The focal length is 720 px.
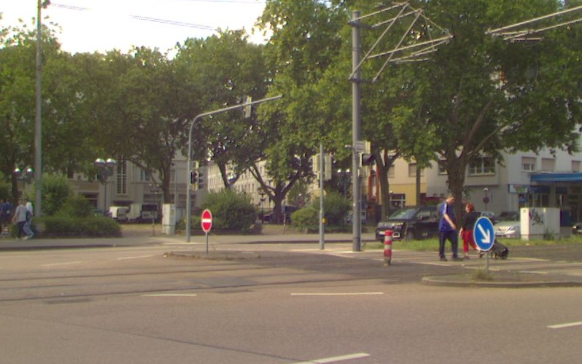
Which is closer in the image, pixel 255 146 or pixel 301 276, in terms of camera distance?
pixel 301 276

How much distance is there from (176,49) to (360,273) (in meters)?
63.2

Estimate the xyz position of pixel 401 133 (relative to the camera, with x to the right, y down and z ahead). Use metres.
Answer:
(6.91, -2.95, 45.39)

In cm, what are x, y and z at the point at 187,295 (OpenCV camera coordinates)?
(-165, 171, 1122)

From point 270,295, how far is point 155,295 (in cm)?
181

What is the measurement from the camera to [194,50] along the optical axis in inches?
2671

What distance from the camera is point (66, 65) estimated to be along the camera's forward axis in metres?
57.9

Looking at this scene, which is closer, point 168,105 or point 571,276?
point 571,276

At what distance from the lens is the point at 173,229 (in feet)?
125

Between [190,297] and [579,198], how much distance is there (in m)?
73.2

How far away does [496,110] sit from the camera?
1873 inches

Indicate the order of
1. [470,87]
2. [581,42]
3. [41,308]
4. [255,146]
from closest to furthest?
[41,308], [470,87], [581,42], [255,146]

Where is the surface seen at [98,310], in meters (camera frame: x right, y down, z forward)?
(-2.58, 1.65, 9.46)

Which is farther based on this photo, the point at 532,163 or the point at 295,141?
the point at 532,163

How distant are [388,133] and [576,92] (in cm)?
1231

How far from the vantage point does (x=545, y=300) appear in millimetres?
11455

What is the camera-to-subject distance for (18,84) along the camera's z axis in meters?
55.4

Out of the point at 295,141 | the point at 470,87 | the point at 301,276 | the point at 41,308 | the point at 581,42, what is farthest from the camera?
the point at 295,141

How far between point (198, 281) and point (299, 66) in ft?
157

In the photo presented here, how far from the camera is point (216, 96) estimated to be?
2653 inches

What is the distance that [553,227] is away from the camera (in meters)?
31.3

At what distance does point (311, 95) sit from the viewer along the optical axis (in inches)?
1932

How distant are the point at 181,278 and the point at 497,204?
61.0 meters
